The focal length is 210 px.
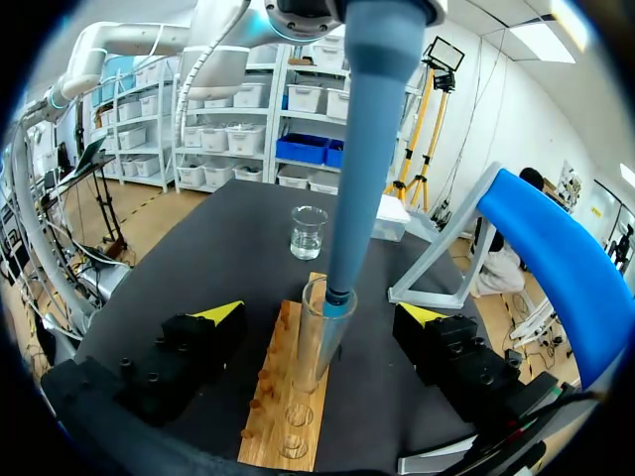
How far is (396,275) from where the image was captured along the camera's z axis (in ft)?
1.29

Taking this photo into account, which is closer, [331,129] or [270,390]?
[270,390]

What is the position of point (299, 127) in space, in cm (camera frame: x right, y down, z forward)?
(-24.7, -113.2, 207.0)

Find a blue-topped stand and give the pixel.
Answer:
(552, 253)

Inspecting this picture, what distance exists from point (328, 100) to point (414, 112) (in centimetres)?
90.2

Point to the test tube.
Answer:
[316,349]

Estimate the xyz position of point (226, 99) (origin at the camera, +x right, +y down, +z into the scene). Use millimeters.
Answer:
(-893, -1239, 1533)

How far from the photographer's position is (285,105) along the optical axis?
1574 mm

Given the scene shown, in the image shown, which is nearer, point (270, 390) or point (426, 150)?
point (270, 390)

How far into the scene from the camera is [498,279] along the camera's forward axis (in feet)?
3.86

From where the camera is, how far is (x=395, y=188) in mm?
1793

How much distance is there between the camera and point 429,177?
7.036ft

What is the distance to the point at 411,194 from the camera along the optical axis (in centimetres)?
214.2

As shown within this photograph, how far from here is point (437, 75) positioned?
128.9 cm

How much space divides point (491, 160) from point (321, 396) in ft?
9.73

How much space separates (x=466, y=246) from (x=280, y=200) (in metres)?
2.44

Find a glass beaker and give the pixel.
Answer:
[310,230]

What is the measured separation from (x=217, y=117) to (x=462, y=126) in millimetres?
2830

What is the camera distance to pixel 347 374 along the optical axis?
0.22 m

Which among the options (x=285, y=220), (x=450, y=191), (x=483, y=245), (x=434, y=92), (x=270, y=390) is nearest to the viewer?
(x=270, y=390)
